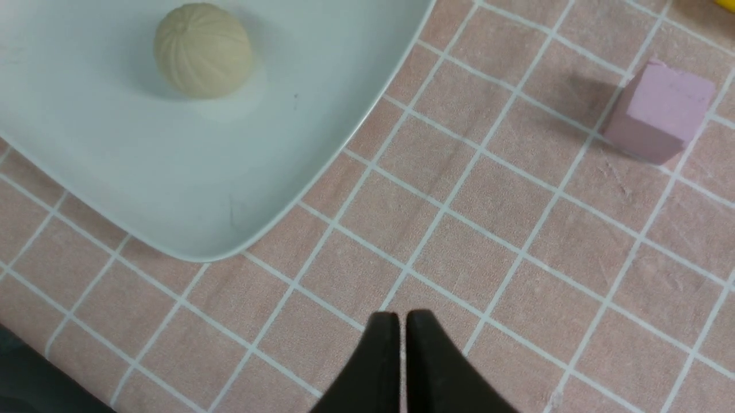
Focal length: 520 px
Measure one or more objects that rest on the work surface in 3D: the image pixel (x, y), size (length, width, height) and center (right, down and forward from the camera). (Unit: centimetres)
1. pink block: [658, 113], [3.9, 3.8, 3.5], [14.8, -4.8, 27.2] cm

